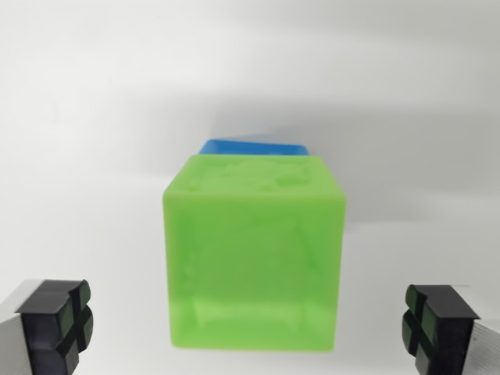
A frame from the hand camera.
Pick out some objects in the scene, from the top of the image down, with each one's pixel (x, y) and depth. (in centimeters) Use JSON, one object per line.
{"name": "blue block", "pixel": [215, 146], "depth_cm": 20.1}
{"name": "green cube", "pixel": [254, 242], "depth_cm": 11.9}

